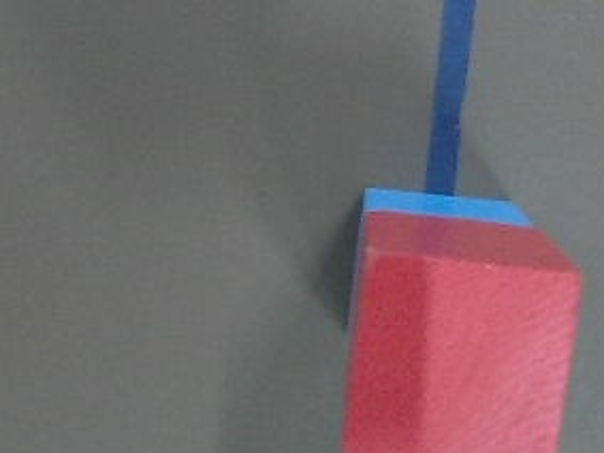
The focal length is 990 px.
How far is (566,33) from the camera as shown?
287mm

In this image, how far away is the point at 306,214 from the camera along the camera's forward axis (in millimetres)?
302

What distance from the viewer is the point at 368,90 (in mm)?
293

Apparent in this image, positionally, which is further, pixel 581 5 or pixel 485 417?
pixel 581 5

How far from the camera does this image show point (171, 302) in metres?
0.309

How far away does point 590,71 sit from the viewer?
289 mm

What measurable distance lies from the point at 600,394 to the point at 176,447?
0.441 feet

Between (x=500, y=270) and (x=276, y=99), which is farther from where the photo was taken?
(x=276, y=99)

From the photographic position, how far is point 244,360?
312 mm

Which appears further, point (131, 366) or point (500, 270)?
point (131, 366)

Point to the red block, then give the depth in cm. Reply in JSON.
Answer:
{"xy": [459, 364], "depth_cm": 21.8}

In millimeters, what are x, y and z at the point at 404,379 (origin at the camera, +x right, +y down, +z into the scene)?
(23, 34, 219)

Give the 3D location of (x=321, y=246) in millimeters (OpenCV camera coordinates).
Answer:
(6, 6, 303)

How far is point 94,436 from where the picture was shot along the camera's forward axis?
0.319 metres

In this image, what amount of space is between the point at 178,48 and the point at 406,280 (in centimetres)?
11.6

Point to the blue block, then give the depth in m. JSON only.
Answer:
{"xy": [447, 208], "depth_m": 0.277}

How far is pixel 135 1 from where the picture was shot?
29.0 cm

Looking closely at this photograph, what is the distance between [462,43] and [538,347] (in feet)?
0.356

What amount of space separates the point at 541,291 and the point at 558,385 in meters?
0.022
